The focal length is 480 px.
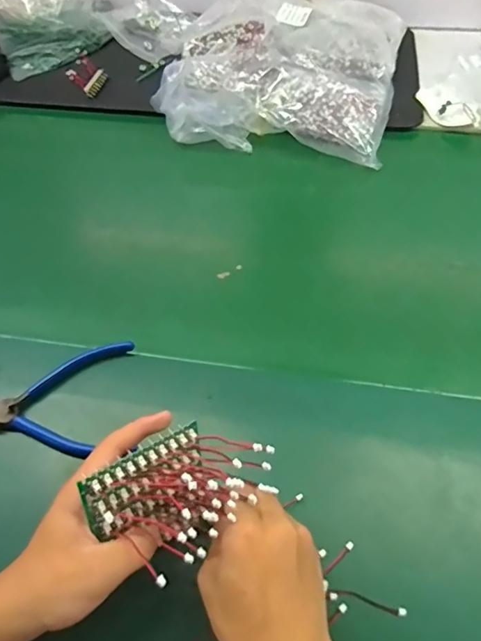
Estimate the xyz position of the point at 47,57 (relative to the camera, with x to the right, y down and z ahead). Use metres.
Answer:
(-0.306, -0.418, 0.760)

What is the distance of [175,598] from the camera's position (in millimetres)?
339

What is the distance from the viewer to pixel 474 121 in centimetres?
63.5

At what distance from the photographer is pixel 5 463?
40.0 cm

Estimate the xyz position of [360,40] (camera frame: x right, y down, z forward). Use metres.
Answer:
(0.163, -0.380, 0.655)

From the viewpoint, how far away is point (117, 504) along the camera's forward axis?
0.979 ft

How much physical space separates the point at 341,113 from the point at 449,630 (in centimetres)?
54.4

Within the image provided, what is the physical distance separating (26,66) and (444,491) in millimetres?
814

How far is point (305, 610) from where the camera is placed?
281 mm

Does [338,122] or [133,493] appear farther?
[338,122]

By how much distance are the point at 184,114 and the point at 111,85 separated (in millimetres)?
196

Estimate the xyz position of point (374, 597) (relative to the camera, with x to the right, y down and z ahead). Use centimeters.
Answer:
(9.1, 18.9, 33.3)

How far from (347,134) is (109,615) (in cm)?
56.5

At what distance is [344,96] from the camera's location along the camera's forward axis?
60.3cm

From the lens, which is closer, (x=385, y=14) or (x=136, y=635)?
(x=136, y=635)

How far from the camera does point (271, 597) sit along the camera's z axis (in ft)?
0.91

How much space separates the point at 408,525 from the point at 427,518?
0.02 m

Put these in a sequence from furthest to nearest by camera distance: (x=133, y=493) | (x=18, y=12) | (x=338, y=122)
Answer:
(x=18, y=12)
(x=338, y=122)
(x=133, y=493)

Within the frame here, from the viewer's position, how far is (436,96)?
26.58 inches

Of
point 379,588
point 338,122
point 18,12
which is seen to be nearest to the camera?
point 379,588

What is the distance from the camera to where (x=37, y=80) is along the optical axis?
75.8 centimetres

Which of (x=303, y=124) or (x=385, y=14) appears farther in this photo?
(x=385, y=14)
